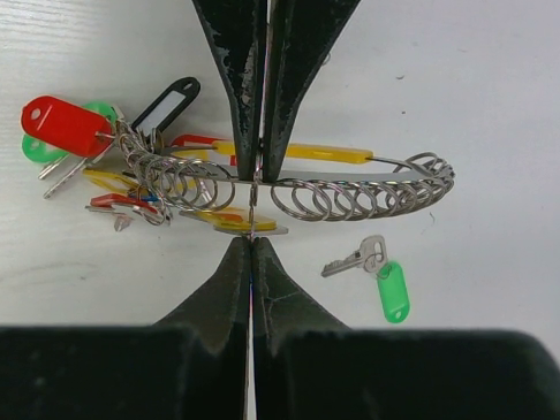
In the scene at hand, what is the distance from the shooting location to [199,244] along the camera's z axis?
26.2cm

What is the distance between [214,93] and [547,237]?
1.044ft

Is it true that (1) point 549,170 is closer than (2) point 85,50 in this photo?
No

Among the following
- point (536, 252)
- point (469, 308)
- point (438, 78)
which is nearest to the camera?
point (438, 78)

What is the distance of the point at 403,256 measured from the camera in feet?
1.085

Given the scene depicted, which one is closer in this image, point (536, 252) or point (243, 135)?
point (243, 135)

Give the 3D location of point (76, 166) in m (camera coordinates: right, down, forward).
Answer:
(-0.105, -0.022, 0.225)

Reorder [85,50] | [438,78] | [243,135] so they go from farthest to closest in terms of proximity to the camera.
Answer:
[438,78] → [85,50] → [243,135]

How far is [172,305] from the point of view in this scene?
26.0 centimetres

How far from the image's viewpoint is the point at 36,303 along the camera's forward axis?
0.749 feet

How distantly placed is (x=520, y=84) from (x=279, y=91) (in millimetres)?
311

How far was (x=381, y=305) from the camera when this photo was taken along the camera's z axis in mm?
329

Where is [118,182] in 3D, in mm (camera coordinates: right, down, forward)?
(-84, -14, 228)

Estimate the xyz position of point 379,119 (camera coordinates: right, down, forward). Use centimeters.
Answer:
(6.7, -6.1, 30.3)

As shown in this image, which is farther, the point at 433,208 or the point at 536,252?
the point at 536,252

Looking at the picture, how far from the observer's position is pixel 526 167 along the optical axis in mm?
373

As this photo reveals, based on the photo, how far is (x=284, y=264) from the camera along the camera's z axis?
28.9cm

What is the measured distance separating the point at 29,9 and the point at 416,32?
237mm

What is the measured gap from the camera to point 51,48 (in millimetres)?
213

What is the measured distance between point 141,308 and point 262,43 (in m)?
0.191

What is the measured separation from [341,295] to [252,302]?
22.6 centimetres

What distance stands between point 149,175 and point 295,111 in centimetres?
7.0

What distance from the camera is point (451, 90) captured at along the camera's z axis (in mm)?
326
